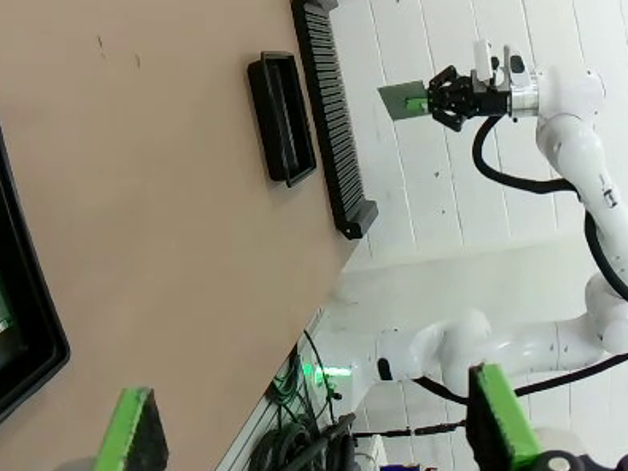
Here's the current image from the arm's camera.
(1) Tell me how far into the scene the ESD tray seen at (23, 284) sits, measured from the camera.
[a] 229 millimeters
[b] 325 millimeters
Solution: b
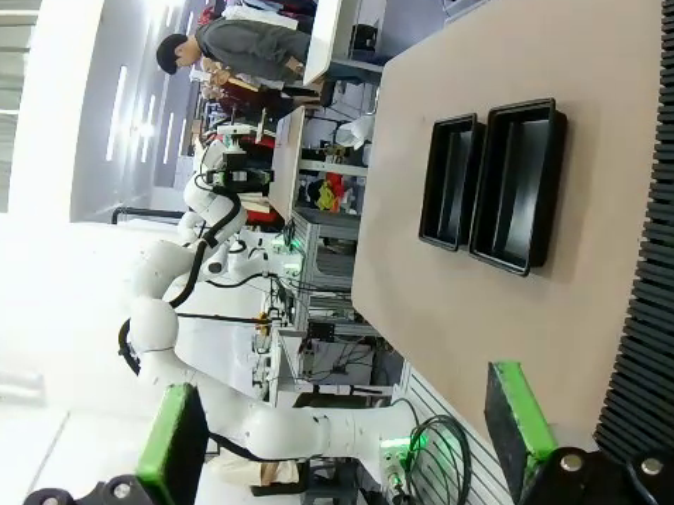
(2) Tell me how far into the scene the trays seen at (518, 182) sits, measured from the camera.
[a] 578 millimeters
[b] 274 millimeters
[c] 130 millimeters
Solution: a
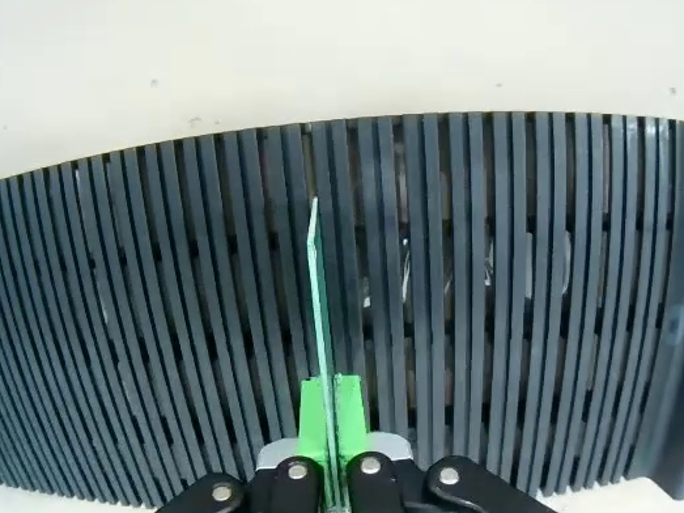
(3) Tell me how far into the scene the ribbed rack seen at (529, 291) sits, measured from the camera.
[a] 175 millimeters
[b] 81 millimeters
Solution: a
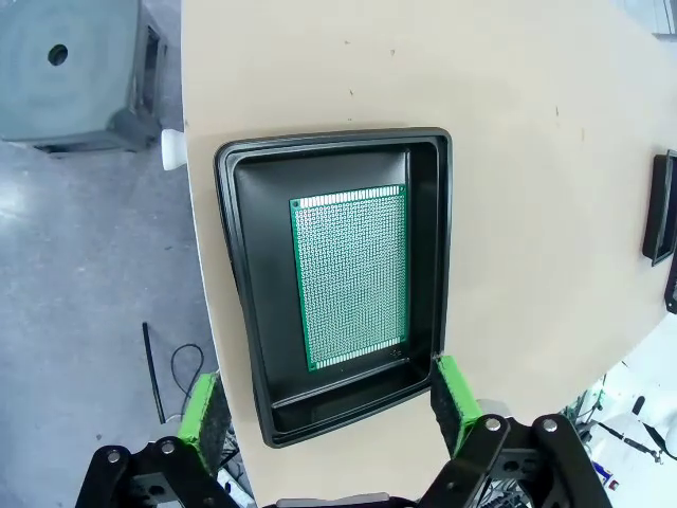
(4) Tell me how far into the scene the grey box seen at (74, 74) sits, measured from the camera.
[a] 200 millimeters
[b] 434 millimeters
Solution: b
